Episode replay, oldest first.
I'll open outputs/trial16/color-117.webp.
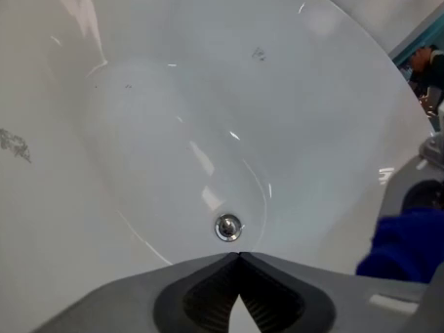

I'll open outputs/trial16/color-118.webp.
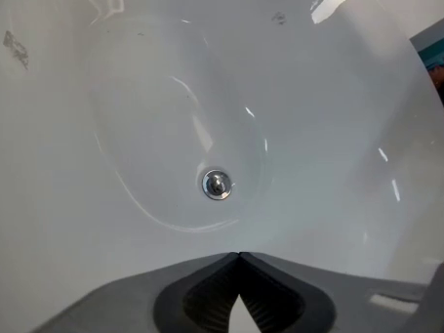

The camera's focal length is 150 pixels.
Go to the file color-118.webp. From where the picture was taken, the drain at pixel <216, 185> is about 32 cm away.
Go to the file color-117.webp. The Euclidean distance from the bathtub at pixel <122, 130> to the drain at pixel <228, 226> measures 39 cm.
